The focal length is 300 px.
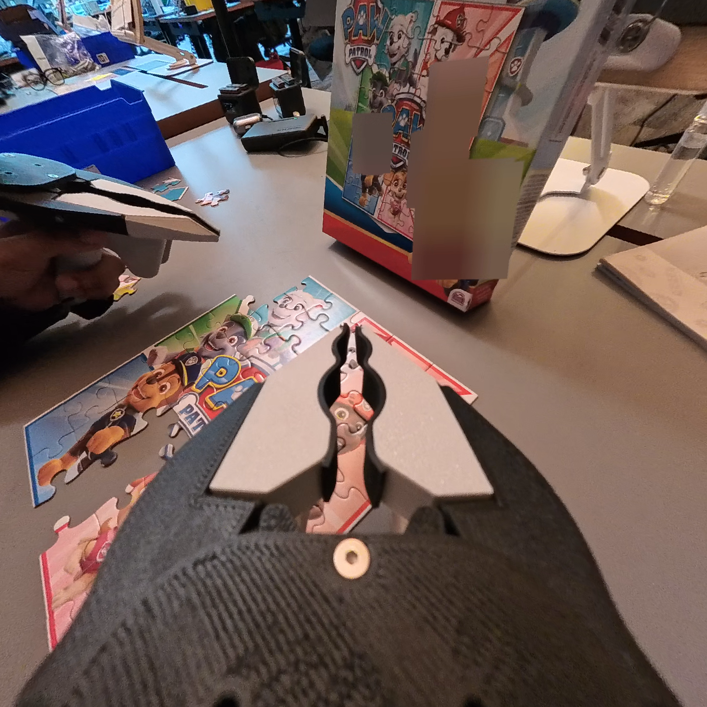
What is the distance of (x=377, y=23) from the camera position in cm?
19.6

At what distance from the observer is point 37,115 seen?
0.530 meters

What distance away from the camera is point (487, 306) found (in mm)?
242

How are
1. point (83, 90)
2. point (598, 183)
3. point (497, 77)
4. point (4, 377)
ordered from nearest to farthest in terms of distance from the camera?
point (497, 77)
point (4, 377)
point (598, 183)
point (83, 90)

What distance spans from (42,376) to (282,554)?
0.347 metres

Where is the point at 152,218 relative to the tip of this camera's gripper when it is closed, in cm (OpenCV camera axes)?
(-15.4, -8.9, 7.5)

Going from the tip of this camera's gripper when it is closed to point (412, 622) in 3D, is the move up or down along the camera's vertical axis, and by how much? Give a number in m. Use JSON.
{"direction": "down", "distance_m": 0.053}

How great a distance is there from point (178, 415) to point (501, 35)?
30.3 centimetres

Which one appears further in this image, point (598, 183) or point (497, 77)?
point (598, 183)

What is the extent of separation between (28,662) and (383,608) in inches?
9.07

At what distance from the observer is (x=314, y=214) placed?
0.366 metres

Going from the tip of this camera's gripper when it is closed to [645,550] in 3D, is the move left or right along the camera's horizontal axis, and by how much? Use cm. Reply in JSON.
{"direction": "right", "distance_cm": 13.8}

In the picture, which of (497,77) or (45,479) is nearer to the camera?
(497,77)

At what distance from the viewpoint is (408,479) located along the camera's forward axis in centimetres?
6.7

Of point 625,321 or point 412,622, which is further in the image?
point 625,321

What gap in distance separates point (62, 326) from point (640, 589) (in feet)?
1.583

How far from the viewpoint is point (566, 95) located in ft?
0.479

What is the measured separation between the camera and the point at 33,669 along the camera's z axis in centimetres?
14.7

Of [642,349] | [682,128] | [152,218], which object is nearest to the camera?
[642,349]

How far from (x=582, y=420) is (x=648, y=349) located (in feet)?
0.253

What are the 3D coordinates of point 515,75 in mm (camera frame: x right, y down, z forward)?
(83, -143, 153)

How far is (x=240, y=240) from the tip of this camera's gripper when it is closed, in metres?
0.273

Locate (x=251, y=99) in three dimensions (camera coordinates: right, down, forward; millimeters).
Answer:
(-202, -503, 589)

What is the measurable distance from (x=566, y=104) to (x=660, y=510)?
0.690 feet

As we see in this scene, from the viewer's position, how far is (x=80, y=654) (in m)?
0.043

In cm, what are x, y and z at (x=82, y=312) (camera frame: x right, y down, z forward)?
(-25.5, -3.8, 27.9)

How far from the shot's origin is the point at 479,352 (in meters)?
0.218
